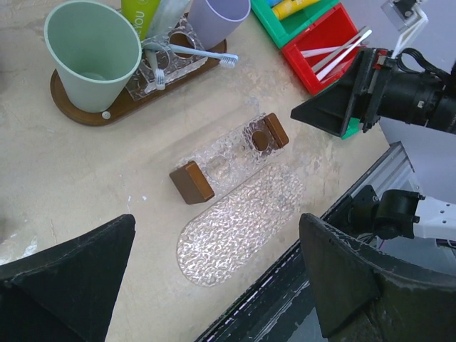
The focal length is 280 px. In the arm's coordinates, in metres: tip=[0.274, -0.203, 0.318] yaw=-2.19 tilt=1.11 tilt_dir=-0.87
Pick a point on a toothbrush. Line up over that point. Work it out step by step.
Toothbrush: at (159, 74)
Going straight down, the gripper lands at: (130, 229)
Error right in the picture ≈ -0.010 m (measured in the arm's xy plane; from this camera angle, the point appears right of the landing spot)
Error up in the picture ≈ 0.152 m
Picture right, in the arm's axes = (cos(yaw), sin(yaw)) = (cos(-2.19), sin(-2.19)) = (-0.580, -0.814)
Picture up, in the arm's axes = (-sin(yaw), cos(yaw)) = (0.814, -0.580)
Move = error right × picture right + error up × picture up = -0.010 × (-0.580, -0.814) + 0.152 × (0.814, -0.580) = (0.130, -0.080) m
Target = tip + move = (0.274, -0.203) + (0.130, -0.080) = (0.404, -0.283) m
Length of the move = √(0.130² + (-0.080)²) = 0.153 m
Lined up before the move (within 0.02 m)? 0.153 ≥ 0.02, so no
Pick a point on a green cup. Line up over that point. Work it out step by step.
Green cup: at (94, 45)
Going straight down, the gripper lands at: (130, 229)
Error right in the picture ≈ -0.075 m
Error up in the picture ≈ 0.214 m
Picture right, in the arm's axes = (cos(yaw), sin(yaw)) = (cos(-2.19), sin(-2.19)) = (-0.580, -0.814)
Picture up, in the arm's axes = (-sin(yaw), cos(yaw)) = (0.814, -0.580)
Move = error right × picture right + error up × picture up = -0.075 × (-0.580, -0.814) + 0.214 × (0.814, -0.580) = (0.218, -0.063) m
Target = tip + move = (0.274, -0.203) + (0.218, -0.063) = (0.492, -0.266) m
Length of the move = √(0.218² + (-0.063)²) = 0.227 m
Lined up before the move (within 0.02 m)? 0.227 ≥ 0.02, so no
